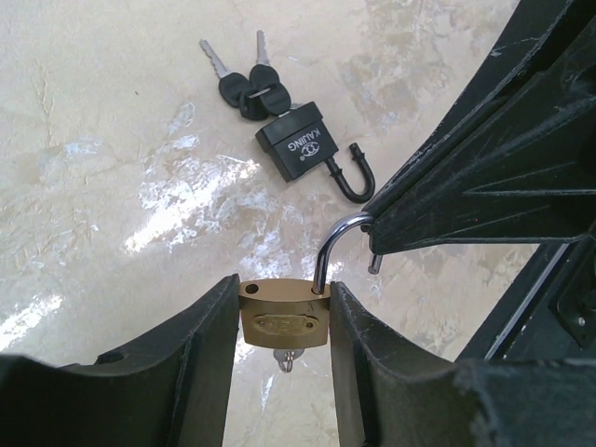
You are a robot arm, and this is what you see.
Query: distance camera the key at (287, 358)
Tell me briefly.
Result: The camera is separated from the key at (287, 358) by 0.166 m.
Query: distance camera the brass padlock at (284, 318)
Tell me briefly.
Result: The camera is separated from the brass padlock at (284, 318) by 0.145 m.
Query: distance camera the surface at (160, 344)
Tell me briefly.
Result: The camera is separated from the surface at (160, 344) by 0.081 m.
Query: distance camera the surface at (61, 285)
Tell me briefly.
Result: The camera is separated from the surface at (61, 285) by 0.239 m.
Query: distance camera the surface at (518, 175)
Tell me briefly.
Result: The camera is separated from the surface at (518, 175) by 0.117 m.
